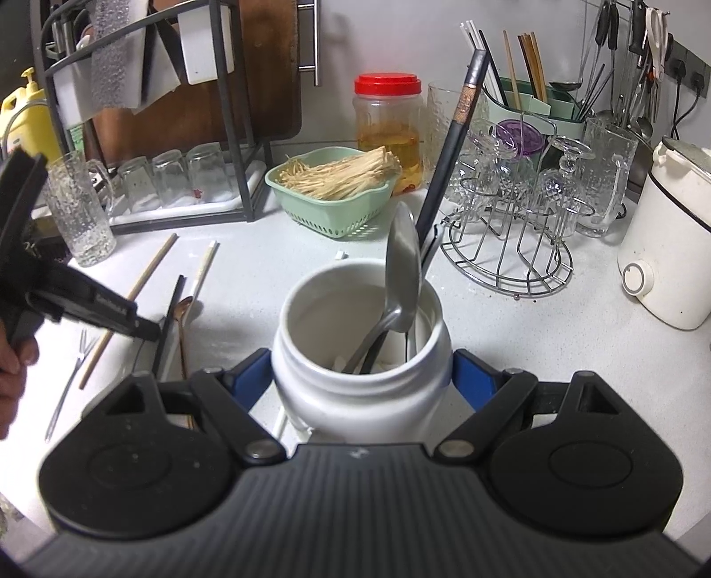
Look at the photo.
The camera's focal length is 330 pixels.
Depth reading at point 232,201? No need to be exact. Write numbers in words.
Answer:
four hundred ten millimetres
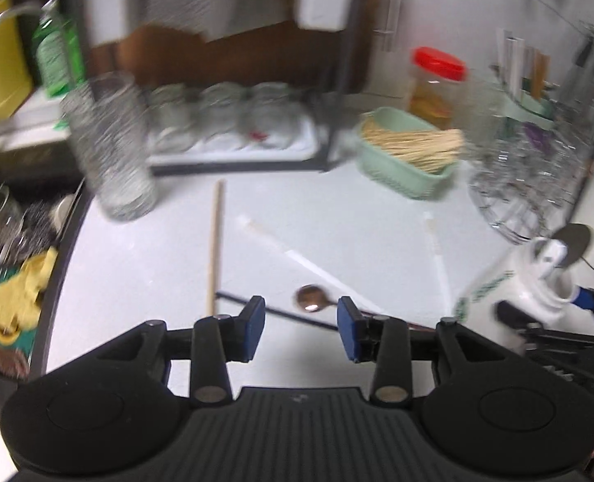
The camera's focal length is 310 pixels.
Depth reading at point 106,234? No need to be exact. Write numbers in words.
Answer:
three hundred fifteen millimetres
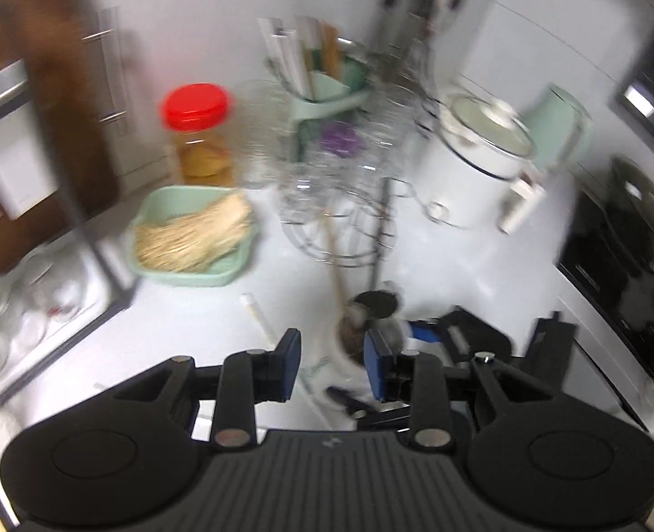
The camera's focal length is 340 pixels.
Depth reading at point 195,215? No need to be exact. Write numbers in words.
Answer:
three hundred eighty-one millimetres
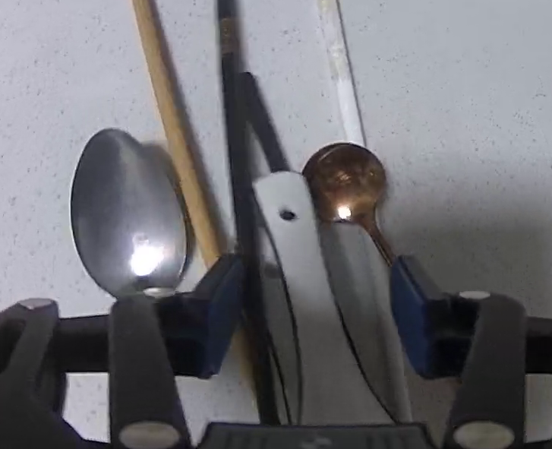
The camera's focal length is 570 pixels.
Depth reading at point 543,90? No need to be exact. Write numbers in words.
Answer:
two hundred thirty-two millimetres
